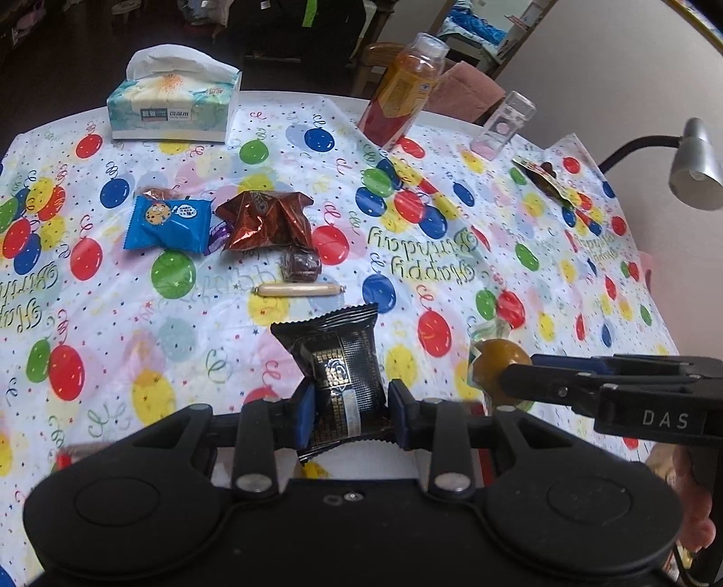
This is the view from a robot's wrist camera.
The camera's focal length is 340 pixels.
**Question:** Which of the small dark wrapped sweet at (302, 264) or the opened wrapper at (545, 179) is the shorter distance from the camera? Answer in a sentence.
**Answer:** Of the small dark wrapped sweet at (302, 264) and the opened wrapper at (545, 179), nearest the camera position is the small dark wrapped sweet.

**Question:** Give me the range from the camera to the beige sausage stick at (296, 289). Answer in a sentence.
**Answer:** The beige sausage stick at (296, 289) sits 31.7 centimeters from the camera.

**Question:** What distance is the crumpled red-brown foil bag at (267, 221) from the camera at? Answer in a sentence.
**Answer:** In this image, the depth of the crumpled red-brown foil bag at (267, 221) is roughly 29.2 centimeters.

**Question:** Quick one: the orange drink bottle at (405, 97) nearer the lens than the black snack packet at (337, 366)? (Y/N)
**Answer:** N

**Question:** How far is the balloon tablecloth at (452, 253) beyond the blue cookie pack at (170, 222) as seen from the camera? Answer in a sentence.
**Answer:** The difference in camera distance, the balloon tablecloth at (452, 253) minus the blue cookie pack at (170, 222), is 14.8 centimeters.

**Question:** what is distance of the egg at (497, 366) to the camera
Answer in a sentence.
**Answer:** In this image, the depth of the egg at (497, 366) is roughly 17.4 centimeters.

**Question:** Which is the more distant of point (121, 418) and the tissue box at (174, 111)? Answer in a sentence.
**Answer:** Between point (121, 418) and the tissue box at (174, 111), the object deeper in the scene is the tissue box at (174, 111).

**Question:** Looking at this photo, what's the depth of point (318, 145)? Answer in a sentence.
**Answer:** Looking through the camera, point (318, 145) is about 41.7 centimeters away.

